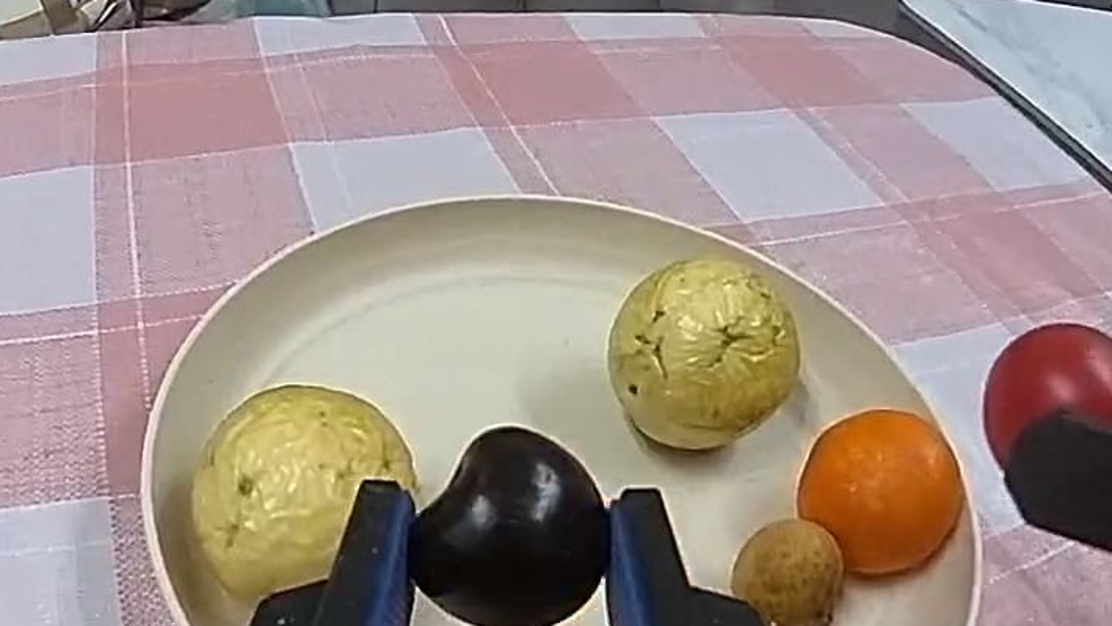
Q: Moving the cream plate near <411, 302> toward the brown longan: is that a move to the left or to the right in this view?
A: right
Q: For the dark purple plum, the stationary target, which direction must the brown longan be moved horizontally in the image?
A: left
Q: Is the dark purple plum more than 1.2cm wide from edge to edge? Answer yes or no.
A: yes
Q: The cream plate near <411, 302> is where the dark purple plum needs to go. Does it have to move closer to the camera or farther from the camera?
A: farther
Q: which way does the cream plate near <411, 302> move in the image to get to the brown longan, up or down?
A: down
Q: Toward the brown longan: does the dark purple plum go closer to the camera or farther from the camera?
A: farther
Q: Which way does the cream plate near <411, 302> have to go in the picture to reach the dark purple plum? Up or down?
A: down
